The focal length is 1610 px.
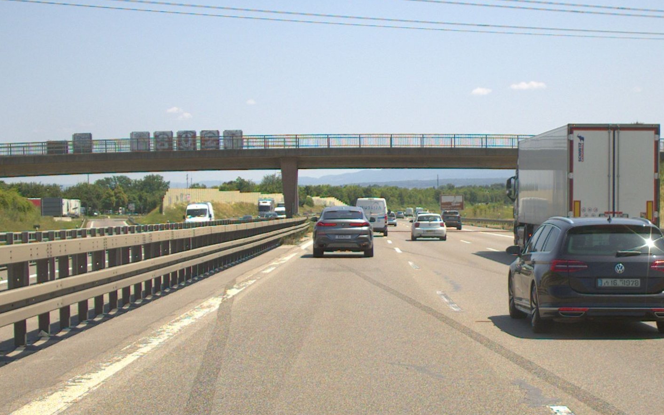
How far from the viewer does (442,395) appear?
13.0m

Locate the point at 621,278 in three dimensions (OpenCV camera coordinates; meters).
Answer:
(3.12, 0.76, 17.34)

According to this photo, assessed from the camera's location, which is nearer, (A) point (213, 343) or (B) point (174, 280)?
(A) point (213, 343)

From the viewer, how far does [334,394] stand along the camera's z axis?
43.2 ft

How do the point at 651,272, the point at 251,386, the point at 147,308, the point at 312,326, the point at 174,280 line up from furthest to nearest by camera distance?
1. the point at 174,280
2. the point at 147,308
3. the point at 312,326
4. the point at 651,272
5. the point at 251,386

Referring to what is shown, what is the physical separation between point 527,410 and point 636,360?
4274 millimetres

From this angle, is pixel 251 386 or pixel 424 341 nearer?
pixel 251 386

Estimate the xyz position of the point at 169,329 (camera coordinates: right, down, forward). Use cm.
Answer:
(-198, 147, 1962)

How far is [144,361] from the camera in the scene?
52.0 ft

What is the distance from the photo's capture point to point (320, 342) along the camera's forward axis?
716 inches

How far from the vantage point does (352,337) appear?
1871 cm

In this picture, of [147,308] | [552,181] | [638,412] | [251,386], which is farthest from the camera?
[552,181]

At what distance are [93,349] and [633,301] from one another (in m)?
5.81

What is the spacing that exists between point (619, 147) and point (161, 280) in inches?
764

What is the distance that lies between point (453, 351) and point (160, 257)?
865cm

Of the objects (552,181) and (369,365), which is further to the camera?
(552,181)

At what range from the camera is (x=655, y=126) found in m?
43.8

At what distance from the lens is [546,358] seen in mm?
16176

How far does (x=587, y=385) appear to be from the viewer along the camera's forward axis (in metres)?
13.8

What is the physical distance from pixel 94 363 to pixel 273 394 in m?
3.07

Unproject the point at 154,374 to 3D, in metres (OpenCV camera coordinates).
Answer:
(-1.59, 1.49, 14.50)

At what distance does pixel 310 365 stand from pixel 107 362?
1972 millimetres

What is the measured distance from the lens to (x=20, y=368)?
15.2 metres
